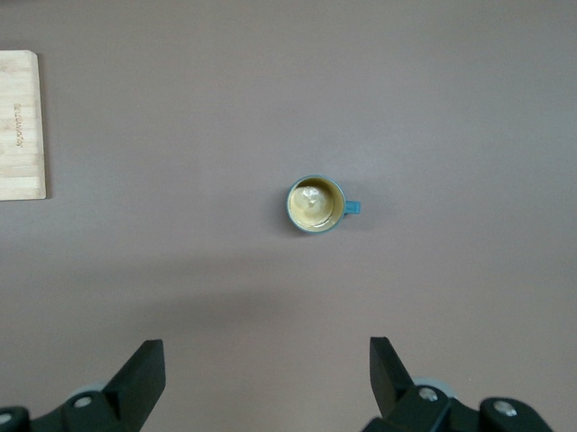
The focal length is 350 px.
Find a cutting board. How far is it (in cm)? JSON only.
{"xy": [22, 182], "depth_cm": 56.0}
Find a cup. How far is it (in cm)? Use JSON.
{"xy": [317, 206], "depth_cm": 57.2}
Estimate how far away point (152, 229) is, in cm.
57.3
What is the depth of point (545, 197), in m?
0.571
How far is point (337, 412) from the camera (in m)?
0.582
